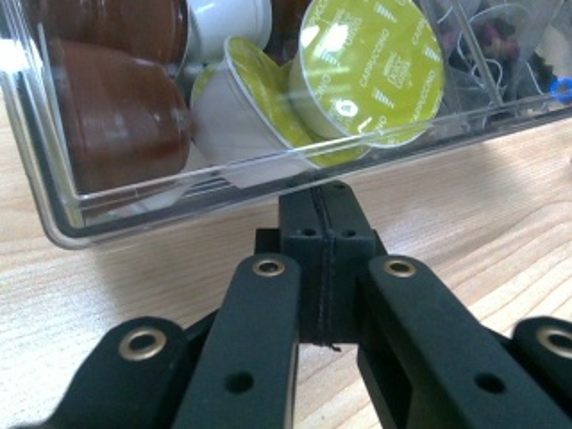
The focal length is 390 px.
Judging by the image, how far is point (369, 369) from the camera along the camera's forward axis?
7.8 centimetres

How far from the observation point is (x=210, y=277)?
0.542 feet

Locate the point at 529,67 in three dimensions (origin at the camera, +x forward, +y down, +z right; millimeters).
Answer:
(199, -76, 126)

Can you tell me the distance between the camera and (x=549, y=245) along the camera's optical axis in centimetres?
22.8

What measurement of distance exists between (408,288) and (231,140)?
0.070 meters

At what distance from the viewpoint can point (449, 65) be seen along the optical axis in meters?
0.192

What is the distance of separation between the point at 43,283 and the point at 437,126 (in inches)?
6.09

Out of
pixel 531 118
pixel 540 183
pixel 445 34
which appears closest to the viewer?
pixel 531 118

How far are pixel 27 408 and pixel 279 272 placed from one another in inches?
4.32

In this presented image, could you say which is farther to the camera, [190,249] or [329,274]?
[190,249]

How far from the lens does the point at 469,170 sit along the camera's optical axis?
24.5cm

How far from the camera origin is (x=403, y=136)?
4.83 inches

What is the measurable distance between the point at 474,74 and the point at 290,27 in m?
0.104

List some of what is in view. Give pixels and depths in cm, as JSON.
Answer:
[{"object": "capsule drawer", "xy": [176, 192], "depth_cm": 9.4}]

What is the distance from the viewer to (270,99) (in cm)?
11.0

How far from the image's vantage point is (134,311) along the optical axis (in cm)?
15.0

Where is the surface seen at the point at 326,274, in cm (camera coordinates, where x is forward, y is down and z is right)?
(8.8, 1.4, 0.9)

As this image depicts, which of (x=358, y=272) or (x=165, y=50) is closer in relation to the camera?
(x=358, y=272)
